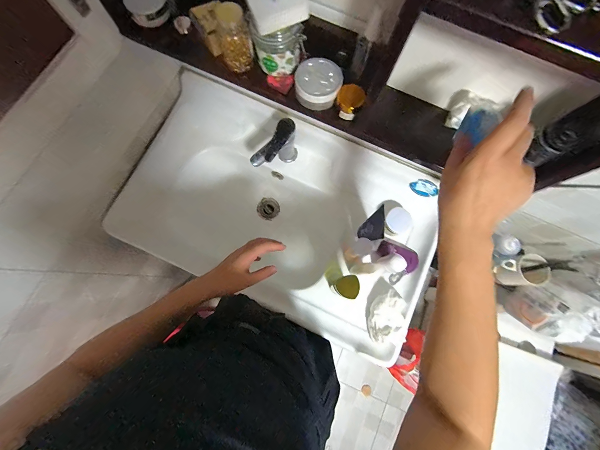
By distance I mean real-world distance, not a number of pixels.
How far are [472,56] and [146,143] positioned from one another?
2.411 feet

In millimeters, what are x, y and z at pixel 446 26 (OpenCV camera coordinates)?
(191, -257, 353)

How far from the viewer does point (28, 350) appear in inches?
25.12

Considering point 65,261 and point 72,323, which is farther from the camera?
point 72,323

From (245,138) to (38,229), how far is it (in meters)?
0.500

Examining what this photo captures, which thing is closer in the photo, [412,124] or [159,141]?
[412,124]

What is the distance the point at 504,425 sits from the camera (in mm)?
1052

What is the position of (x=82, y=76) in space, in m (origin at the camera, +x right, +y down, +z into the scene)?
(-0.365, -0.249, 0.461)

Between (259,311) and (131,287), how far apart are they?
67.3 centimetres

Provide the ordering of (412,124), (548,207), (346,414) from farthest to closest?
(346,414), (548,207), (412,124)

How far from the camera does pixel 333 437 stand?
1.317m

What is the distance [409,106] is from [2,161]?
0.661 m

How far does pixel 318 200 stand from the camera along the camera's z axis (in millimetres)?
788

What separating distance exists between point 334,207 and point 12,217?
66.7cm

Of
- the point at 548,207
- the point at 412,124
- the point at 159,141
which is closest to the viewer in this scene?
the point at 412,124

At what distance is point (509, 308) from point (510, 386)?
1.850 feet

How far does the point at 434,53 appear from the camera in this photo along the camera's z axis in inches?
15.66

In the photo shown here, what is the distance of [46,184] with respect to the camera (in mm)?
501

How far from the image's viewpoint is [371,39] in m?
0.378

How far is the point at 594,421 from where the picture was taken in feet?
3.021

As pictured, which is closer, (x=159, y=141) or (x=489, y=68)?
(x=489, y=68)

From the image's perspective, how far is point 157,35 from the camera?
0.495 metres

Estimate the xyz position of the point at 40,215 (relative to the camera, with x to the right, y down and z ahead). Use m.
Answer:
(-0.495, -0.018, 0.522)
